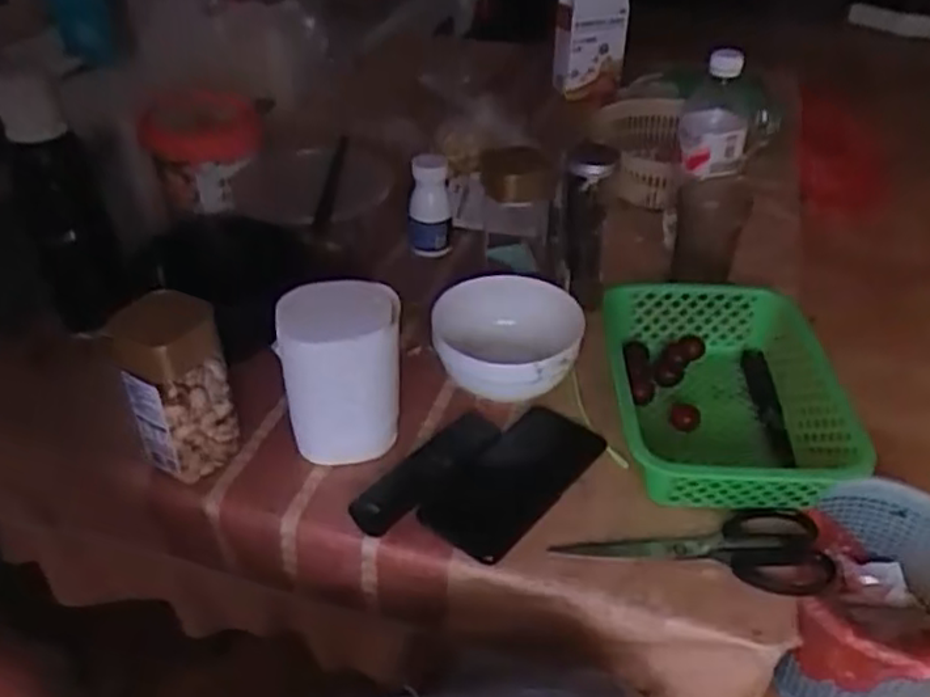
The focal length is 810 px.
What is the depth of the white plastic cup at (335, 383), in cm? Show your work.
Endpoints: (335, 280), (335, 466)
True span ≈ 14.9 cm
Apparent span = 466 − 280 = 186 px
Depth = focal length × true span / apparent span = 810 × 14.9 / 186 = 64.9 cm
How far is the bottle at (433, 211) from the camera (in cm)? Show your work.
Endpoints: (430, 153), (430, 257)
True span ≈ 11.8 cm
Apparent span = 257 − 153 = 104 px
Depth = focal length × true span / apparent span = 810 × 11.8 / 104 = 91.9 cm
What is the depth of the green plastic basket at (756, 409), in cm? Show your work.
Endpoints: (622, 433), (867, 433)
True span ≈ 21.2 cm
Apparent span = 867 − 622 = 245 px
Depth = focal length × true span / apparent span = 810 × 21.2 / 245 = 70.1 cm
